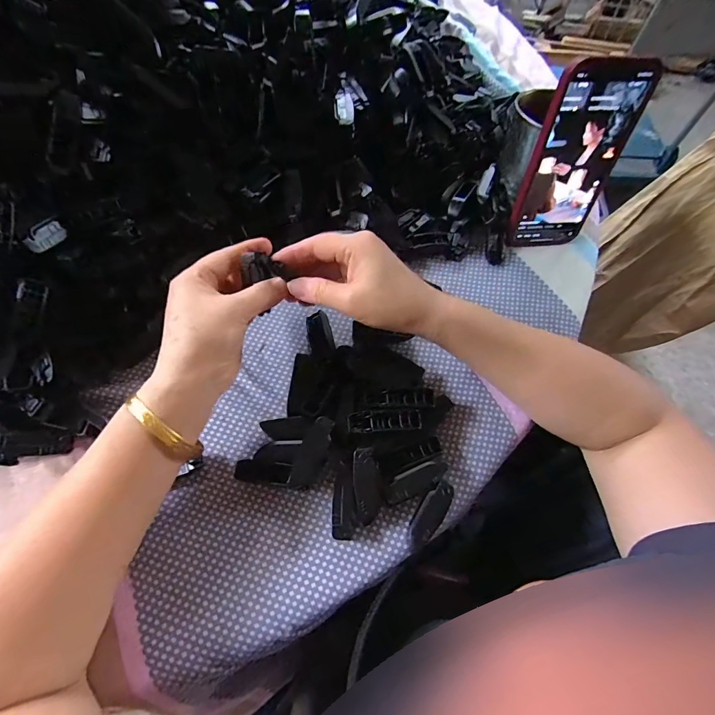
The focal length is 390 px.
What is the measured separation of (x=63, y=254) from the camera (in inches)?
11.59

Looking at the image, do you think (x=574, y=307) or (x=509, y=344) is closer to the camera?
(x=509, y=344)

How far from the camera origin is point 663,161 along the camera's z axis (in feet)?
4.82

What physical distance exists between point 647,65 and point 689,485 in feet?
1.04

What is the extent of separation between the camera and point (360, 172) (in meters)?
0.37

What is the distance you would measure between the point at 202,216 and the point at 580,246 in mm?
379

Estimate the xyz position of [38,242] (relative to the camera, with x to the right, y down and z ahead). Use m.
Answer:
(-0.247, -0.090, 0.301)

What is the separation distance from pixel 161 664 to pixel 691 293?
1.14 metres

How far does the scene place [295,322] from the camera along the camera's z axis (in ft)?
1.18

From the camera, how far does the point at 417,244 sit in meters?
0.38

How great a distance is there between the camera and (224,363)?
257 millimetres

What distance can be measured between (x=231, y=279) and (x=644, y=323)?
1.12m

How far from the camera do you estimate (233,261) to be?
292 millimetres

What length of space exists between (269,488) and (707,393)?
1.53m

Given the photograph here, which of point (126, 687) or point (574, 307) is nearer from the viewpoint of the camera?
point (126, 687)

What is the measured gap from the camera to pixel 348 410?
1.003 ft

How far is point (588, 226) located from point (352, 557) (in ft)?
1.33

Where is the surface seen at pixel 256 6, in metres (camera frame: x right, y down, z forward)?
(-0.090, -0.312, 0.345)

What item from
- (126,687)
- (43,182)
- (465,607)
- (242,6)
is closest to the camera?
(126,687)

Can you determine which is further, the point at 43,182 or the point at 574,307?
the point at 574,307

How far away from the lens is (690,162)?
0.82 meters

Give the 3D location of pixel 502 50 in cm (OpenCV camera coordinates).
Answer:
(21.2, -44.9, 56.8)

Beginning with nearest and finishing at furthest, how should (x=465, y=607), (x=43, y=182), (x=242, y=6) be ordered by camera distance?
(x=43, y=182) → (x=242, y=6) → (x=465, y=607)
